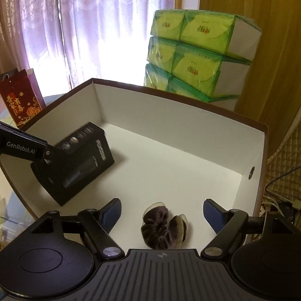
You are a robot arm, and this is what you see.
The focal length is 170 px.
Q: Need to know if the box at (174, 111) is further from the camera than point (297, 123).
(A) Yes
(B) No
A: (B) No
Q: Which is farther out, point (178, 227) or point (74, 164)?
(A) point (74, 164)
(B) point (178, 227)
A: (A) point (74, 164)
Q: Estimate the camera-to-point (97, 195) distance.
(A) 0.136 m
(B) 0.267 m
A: (B) 0.267 m
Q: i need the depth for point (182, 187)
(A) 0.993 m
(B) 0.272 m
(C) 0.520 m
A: (B) 0.272 m
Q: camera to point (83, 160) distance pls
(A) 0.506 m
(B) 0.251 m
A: (B) 0.251 m
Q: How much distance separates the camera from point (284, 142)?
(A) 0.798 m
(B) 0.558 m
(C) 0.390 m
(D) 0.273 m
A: (B) 0.558 m
